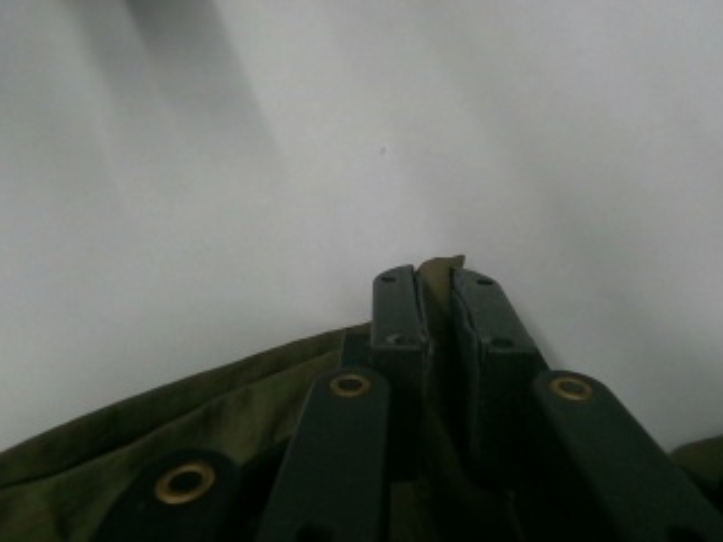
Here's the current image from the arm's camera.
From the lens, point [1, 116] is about 14.8 cm away.
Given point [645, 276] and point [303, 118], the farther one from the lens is point [303, 118].
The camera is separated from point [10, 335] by 12.8 cm.
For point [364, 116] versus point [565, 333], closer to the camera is point [565, 333].
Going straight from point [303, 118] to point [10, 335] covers 9.4 cm.
